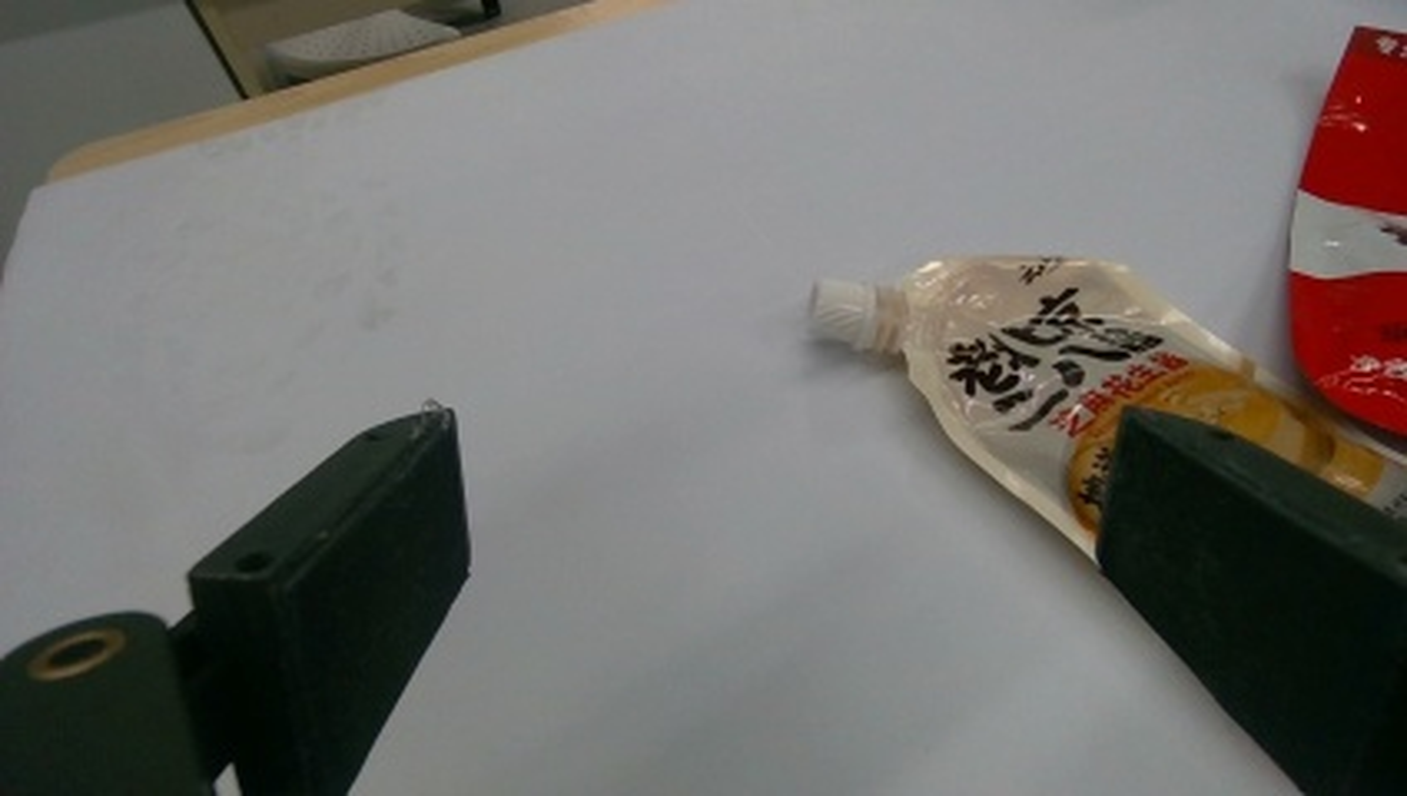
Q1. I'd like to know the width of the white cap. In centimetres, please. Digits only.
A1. 1.8

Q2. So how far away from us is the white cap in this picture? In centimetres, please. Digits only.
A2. 20.8

